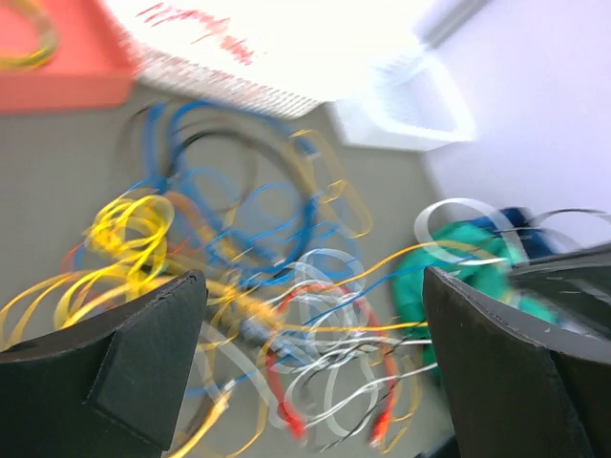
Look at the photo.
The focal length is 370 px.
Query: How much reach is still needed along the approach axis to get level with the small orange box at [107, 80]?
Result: 275 millimeters.
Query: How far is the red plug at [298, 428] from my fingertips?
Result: 317 millimeters.
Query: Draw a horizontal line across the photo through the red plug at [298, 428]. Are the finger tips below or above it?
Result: Above.
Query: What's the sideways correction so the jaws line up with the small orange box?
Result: 210 millimeters to the left.
